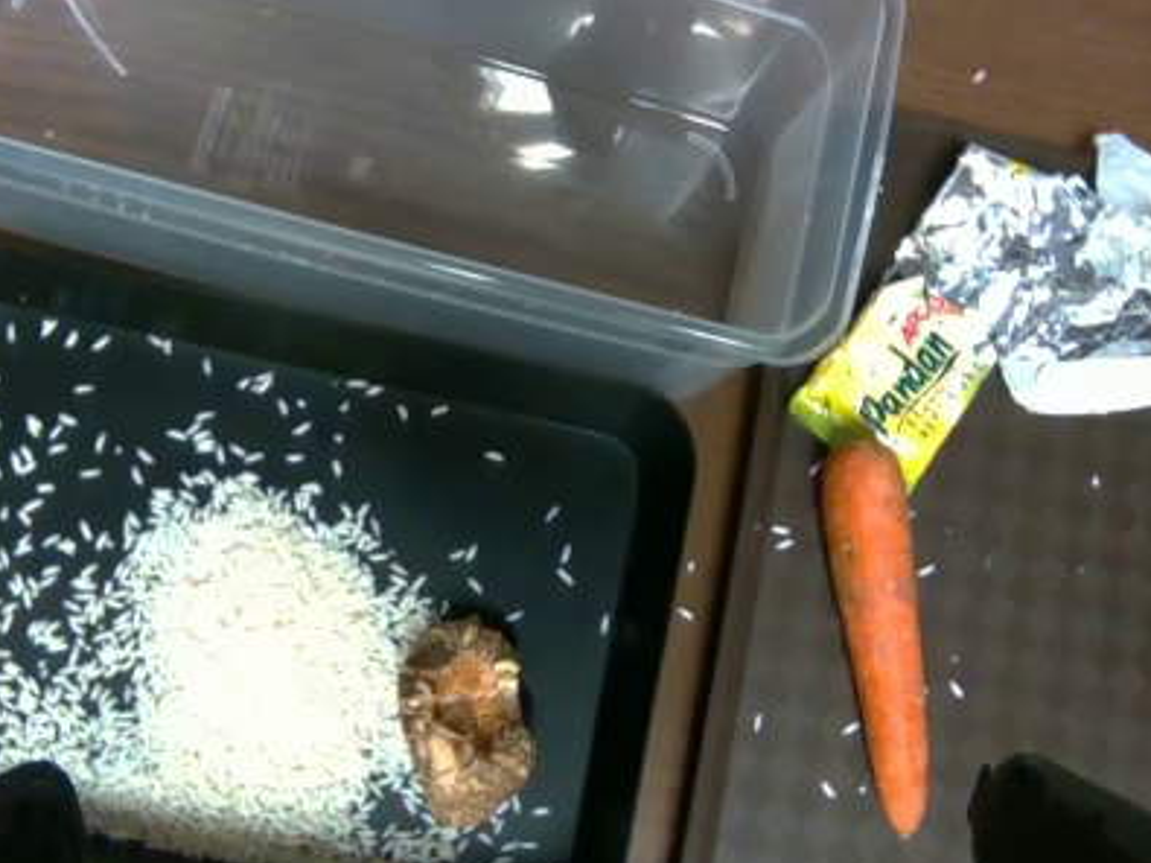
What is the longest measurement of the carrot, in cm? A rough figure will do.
13 cm
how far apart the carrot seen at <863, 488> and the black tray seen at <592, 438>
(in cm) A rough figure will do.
9 cm
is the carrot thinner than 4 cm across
Yes
